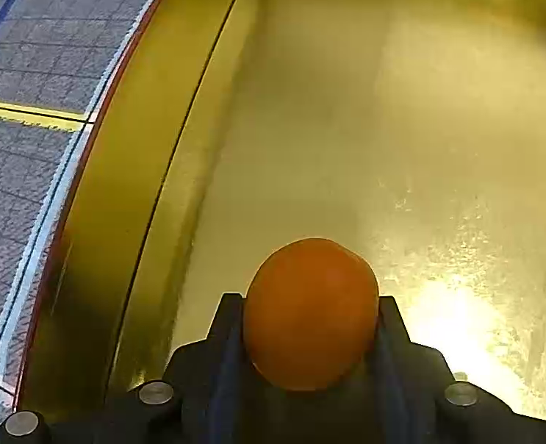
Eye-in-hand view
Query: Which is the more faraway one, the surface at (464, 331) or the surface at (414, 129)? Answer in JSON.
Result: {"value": "surface at (414, 129)"}
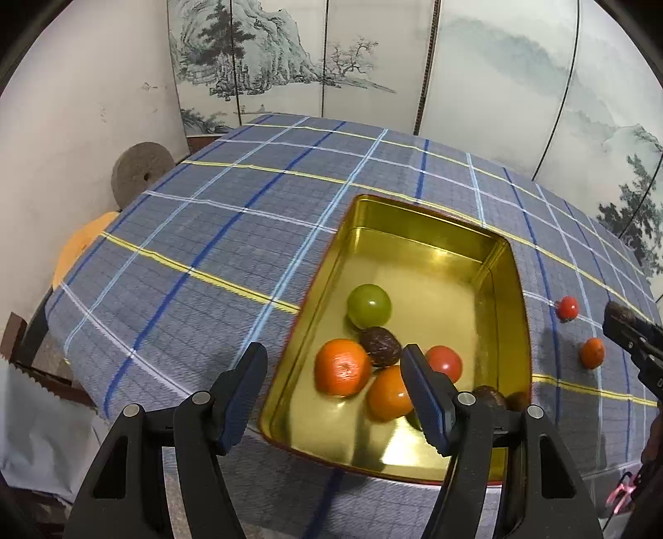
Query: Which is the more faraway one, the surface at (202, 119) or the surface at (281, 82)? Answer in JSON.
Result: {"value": "surface at (202, 119)"}
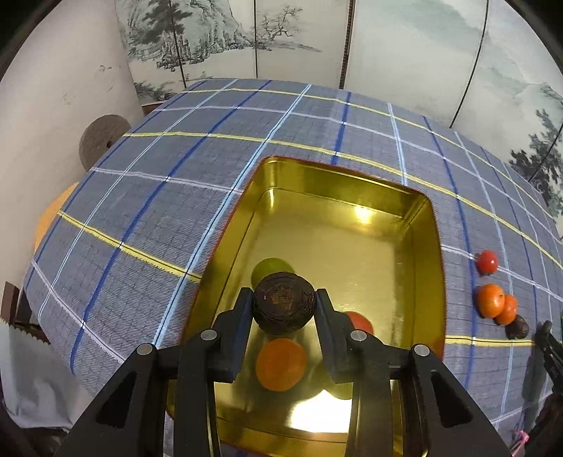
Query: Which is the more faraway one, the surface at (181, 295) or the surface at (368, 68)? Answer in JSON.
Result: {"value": "surface at (368, 68)"}
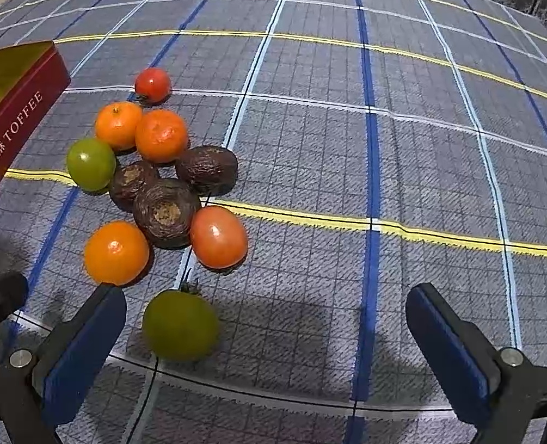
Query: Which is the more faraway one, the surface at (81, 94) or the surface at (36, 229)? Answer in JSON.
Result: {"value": "surface at (81, 94)"}
